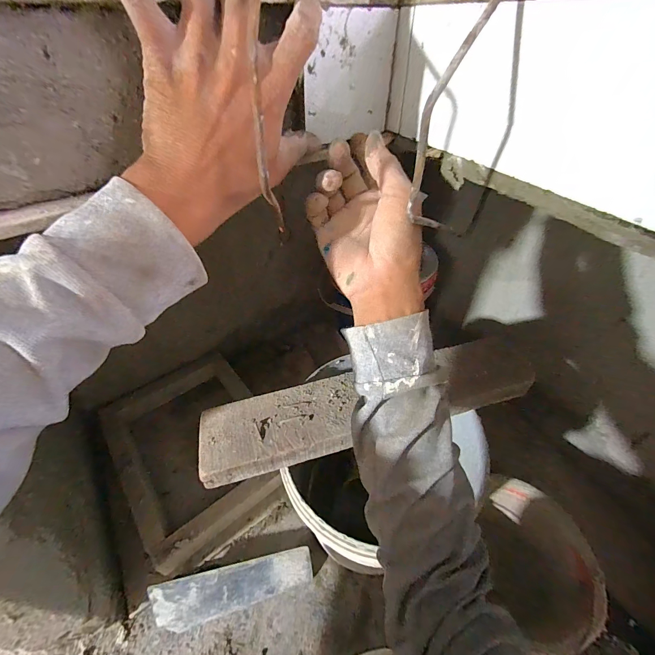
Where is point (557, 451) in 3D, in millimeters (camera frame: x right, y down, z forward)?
(605, 325, 855)

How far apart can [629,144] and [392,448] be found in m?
0.231

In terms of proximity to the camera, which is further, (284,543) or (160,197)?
(284,543)

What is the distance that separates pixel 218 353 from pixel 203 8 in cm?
94.1

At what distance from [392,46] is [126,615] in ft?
3.126

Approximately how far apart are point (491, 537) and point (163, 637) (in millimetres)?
704

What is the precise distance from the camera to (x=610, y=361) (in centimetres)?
68.5

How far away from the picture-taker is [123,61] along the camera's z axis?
19.5 centimetres

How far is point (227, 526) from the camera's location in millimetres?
701

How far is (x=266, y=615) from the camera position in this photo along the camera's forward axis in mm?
618

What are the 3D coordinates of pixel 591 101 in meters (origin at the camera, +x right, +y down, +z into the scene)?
(0.150, -0.128, 0.185)

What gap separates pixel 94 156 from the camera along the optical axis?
0.213m

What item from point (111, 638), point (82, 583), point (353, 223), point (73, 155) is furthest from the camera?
point (111, 638)

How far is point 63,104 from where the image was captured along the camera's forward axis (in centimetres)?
19.0

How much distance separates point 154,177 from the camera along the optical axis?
183 millimetres

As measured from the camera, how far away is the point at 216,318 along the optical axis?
1.017 metres

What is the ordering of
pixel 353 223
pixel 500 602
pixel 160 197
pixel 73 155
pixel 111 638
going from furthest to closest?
pixel 500 602, pixel 111 638, pixel 353 223, pixel 73 155, pixel 160 197

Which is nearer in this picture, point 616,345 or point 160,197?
point 160,197

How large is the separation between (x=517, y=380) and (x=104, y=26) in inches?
22.45

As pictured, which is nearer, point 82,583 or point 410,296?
point 410,296

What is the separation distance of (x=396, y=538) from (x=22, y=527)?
546 mm

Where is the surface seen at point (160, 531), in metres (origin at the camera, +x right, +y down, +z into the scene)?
(-0.341, 0.417, 0.664)

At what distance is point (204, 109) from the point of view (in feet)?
0.609
